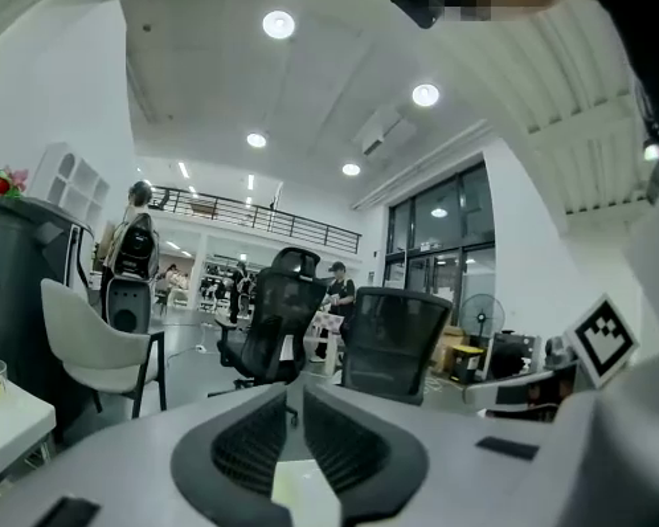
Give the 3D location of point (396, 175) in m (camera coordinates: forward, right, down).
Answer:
(5.796, 2.020, -2.615)

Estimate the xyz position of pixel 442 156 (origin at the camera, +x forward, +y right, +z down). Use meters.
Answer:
(4.701, 2.941, -2.735)

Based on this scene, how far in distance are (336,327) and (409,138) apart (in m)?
5.37

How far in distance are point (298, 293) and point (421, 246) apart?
5.07 metres

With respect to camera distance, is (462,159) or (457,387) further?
(462,159)

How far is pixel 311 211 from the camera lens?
6991 mm

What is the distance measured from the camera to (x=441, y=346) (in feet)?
10.86

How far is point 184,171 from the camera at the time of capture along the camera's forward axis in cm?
552.1

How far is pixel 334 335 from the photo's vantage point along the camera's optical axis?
235.2cm

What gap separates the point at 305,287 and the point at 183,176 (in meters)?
7.35

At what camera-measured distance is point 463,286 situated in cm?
412.6

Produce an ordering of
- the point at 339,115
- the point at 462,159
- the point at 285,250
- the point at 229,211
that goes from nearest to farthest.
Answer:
the point at 285,250, the point at 462,159, the point at 339,115, the point at 229,211

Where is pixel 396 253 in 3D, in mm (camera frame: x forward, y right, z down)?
(6228, 2074, -324)

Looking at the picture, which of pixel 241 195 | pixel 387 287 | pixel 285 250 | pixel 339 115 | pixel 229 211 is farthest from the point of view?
pixel 241 195

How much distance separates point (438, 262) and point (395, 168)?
3154 millimetres

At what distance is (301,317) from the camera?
122.2cm

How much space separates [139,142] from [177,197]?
2538 mm

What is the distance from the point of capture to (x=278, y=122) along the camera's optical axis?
5051mm

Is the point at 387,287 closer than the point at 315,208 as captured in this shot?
Yes

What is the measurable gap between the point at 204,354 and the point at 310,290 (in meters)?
1.81

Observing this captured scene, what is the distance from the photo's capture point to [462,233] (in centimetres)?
440.7

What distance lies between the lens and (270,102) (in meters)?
4.47

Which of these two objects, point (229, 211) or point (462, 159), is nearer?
point (462, 159)
